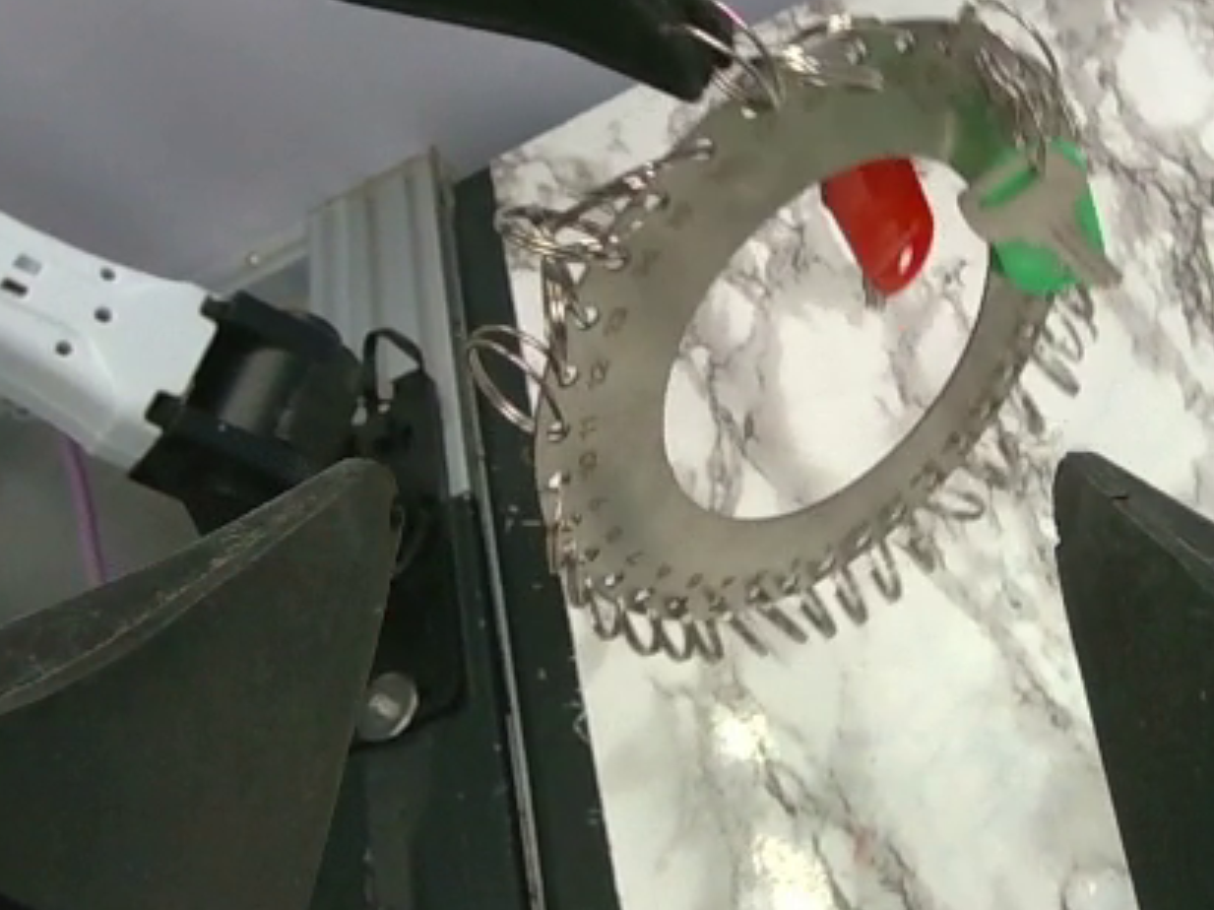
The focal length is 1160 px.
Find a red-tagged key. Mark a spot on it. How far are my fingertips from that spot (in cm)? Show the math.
Where the fingertips would meet: at (716, 485), depth ≈ 14.9 cm
Red-tagged key: at (878, 199), depth ≈ 22.5 cm
Forward = object depth - fingertip depth = 22.5 - 14.9 = 7.6 cm
Right of the fingertips ≈ 2.8 cm
Down from the fingertips ≈ -4.5 cm
Straight-line distance = √(forward² + right² + down²) = √(7.6² + 2.8² + (-4.5)²) = 9.3 cm
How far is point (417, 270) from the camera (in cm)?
68.6
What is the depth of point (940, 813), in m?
0.394
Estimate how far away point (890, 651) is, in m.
0.436
